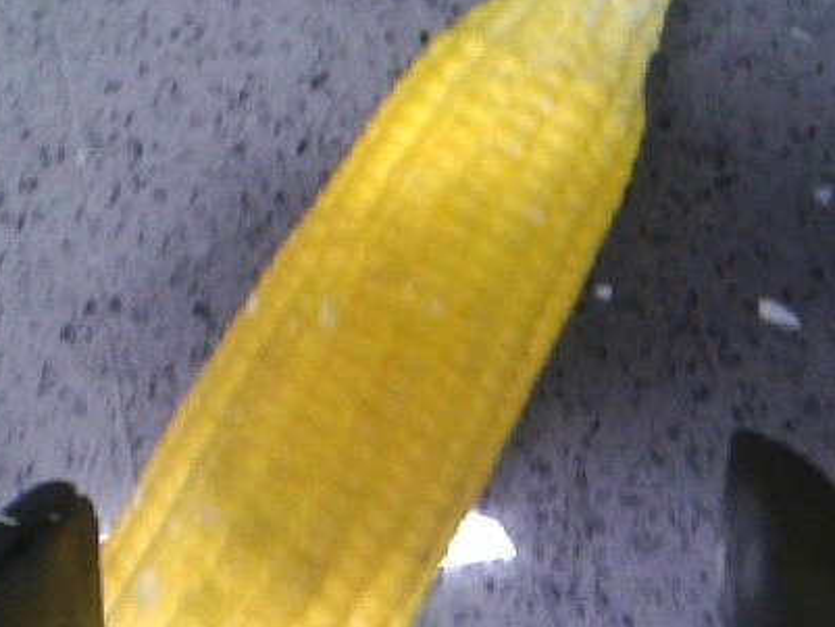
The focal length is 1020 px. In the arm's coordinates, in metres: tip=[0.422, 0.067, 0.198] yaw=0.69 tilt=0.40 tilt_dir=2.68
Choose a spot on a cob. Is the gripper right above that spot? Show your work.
Cob: pixel (394, 355)
Spot straight below the gripper: (465, 482)
Error right in the picture ≈ -0.009 m
Error up in the picture ≈ 0.019 m
Picture right, in the arm's axes = (cos(yaw), sin(yaw)) = (cos(0.69), sin(0.69)) = (0.771, 0.637)
Picture up, in the arm's axes = (-sin(yaw), cos(yaw)) = (-0.637, 0.771)
Move = error right × picture right + error up × picture up = -0.009 × (0.771, 0.637) + 0.019 × (-0.637, 0.771) = (-0.019, 0.009) m
Goal = tip + move = (0.422, 0.067) + (-0.019, 0.009) = (0.403, 0.076) m
Distance to move = √((-0.019)² + 0.009²) = 0.021 m
Lined up (within 0.02 m)? 0.021 ≥ 0.02, so no
